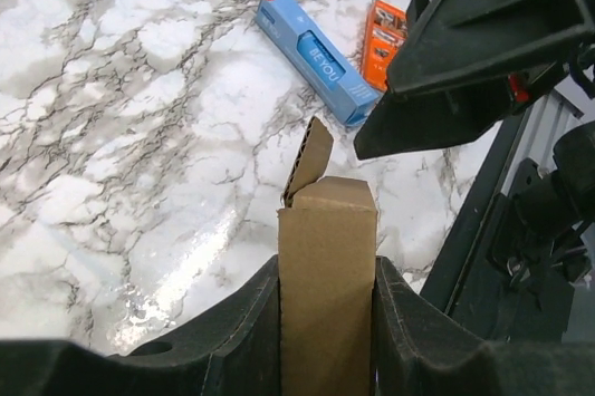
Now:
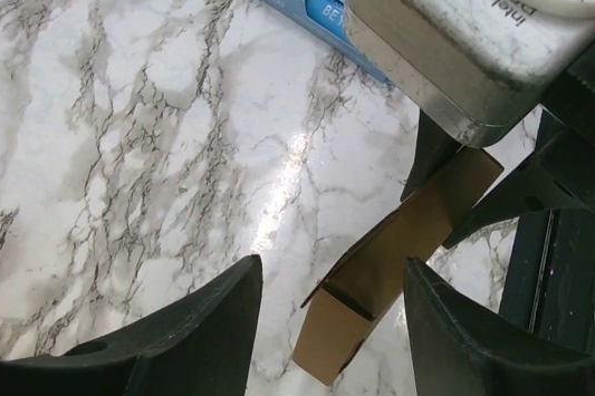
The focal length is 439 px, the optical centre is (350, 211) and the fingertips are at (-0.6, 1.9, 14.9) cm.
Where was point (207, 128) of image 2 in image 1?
[175, 95]
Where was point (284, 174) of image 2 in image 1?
[232, 156]
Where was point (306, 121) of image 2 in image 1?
[267, 125]
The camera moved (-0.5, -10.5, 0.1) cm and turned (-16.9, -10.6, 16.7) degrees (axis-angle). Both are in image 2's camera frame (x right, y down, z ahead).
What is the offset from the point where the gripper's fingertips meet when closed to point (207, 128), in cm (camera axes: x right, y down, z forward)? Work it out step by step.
In image 1: (175, 95)
Lens distortion: small
Without the rotation = (175, 95) rotated by (16.9, 10.6, -16.7) degrees = (204, 4)
Disparity in y = 4 − 128 = -124 px
Pixels from centre = 4 − 211 = -207 px
Depth = (focal length × move down − pixels from centre × move ahead) / disparity = (439 × (-10.5) − (-207) × 0.1) / (-124) = (-4609.5 − (-20.7)) / (-124) = -4588.8 / (-124) = 37.0 cm
Right of the camera = (x − centre x) × depth / focal length = (207 − 350) × 37.0 / 439 = -12.1 cm
Down from the camera = (y − centre y) × depth / focal length = (128 − 211) × 37.0 / 439 = -7.0 cm
Offset = (right, down, depth) − fingertips = (-12.1, -7.0, 37.0) − (-0.6, 1.9, 14.9) = (-11.5, -8.9, 22.1) cm
Between the fingers? no
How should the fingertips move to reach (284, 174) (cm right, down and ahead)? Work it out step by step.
In image 1: (232, 156)
Lens distortion: small
Without the rotation = (232, 156) rotated by (16.9, 10.6, -16.7) degrees = (280, 49)
Disparity in y = 49 − 174 = -125 px
Pixels from centre = 49 − 211 = -162 px
Depth = (focal length × move down − pixels from centre × move ahead) / disparity = (439 × (-10.5) − (-162) × 0.1) / (-125) = (-4609.5 − (-16.2)) / (-125) = -4593.3 / (-125) = 36.7 cm
Right of the camera = (x − centre x) × depth / focal length = (284 − 350) × 36.7 / 439 = -5.5 cm
Down from the camera = (y − centre y) × depth / focal length = (174 − 211) × 36.7 / 439 = -3.1 cm
Offset = (right, down, depth) − fingertips = (-5.5, -3.1, 36.7) − (-0.6, 1.9, 14.9) = (-4.9, -5.0, 21.8) cm
Between the fingers? no
